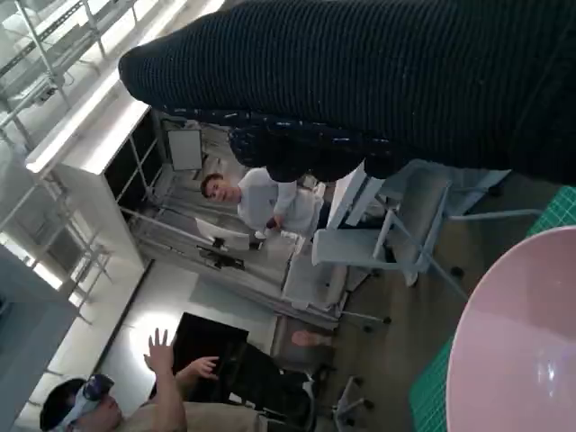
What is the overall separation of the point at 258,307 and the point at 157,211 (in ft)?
5.765

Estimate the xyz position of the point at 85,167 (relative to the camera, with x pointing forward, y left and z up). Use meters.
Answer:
(2.852, 1.598, 0.371)

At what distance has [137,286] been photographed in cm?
425.9

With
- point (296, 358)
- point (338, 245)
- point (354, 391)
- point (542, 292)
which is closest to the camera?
point (542, 292)

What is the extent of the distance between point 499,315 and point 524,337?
0.028 metres

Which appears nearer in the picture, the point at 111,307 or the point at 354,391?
the point at 354,391

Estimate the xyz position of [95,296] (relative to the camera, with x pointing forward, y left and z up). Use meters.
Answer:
(4.126, 2.188, -0.938)

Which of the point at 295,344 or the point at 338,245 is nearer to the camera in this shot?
the point at 338,245

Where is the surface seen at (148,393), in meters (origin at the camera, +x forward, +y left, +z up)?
(3.732, 1.439, -1.856)

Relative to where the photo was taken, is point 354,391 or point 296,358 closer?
point 354,391

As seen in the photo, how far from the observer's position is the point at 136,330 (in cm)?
403.3

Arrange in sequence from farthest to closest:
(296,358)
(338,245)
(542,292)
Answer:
(296,358), (338,245), (542,292)

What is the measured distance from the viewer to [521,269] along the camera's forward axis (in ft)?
0.846

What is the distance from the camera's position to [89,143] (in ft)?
9.789

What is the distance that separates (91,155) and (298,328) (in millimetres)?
2724

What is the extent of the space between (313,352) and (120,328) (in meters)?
2.169

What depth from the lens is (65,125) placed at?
8.452 ft

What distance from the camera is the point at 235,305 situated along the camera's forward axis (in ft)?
14.095

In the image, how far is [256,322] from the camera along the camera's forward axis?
4.220m

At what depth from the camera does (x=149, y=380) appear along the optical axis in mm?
3800

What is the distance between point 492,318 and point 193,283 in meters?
4.353

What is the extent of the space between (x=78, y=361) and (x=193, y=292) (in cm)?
134.0

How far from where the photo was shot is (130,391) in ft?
12.232
